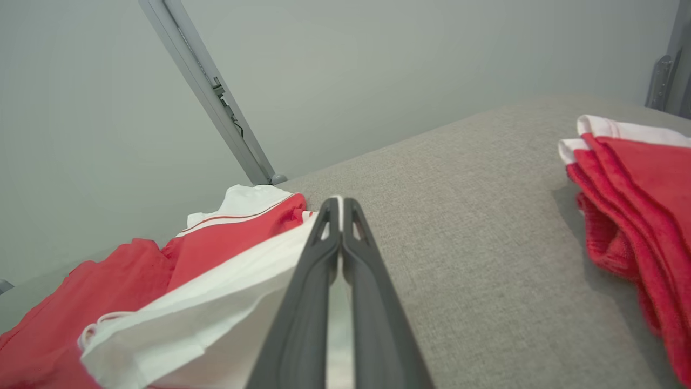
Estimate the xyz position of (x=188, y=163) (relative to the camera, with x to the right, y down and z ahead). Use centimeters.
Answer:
(-37.9, -6.7, 64.4)

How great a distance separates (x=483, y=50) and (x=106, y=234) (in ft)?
3.51

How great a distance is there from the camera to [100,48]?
506mm

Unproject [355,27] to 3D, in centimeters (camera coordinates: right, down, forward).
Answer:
(2.4, -33.2, 53.3)

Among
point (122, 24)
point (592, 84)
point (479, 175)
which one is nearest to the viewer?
point (479, 175)

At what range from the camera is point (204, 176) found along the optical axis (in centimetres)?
66.5

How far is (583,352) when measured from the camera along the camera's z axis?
0.12m

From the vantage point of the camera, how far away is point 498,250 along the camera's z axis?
172 mm

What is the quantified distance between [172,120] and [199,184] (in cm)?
16.6

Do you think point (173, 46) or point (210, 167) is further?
point (210, 167)

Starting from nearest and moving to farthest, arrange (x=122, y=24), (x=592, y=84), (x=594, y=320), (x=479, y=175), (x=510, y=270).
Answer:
1. (x=594, y=320)
2. (x=510, y=270)
3. (x=479, y=175)
4. (x=122, y=24)
5. (x=592, y=84)

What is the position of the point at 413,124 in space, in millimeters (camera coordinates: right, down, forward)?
(167, -162, 640)

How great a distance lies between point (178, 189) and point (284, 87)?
37.7 cm

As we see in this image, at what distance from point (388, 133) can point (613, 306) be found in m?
0.56

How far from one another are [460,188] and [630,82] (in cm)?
74.0

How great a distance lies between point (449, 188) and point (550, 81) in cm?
58.0

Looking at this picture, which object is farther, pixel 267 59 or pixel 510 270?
pixel 267 59

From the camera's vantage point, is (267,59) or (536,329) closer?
(536,329)

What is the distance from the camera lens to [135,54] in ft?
1.70

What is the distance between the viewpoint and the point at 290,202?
29.0 centimetres

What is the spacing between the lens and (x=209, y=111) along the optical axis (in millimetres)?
590

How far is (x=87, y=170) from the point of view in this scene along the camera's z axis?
62.6 centimetres

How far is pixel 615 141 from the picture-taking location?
15.4 centimetres
